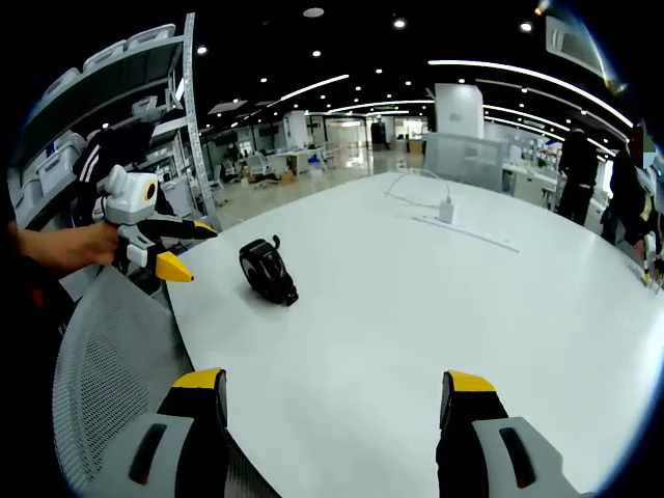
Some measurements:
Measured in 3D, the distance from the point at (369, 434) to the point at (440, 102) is 538 cm.
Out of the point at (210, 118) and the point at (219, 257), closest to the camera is the point at (219, 257).
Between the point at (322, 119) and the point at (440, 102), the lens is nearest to the point at (440, 102).
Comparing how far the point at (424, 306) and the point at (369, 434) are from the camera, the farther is the point at (424, 306).
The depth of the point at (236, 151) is 483 cm.
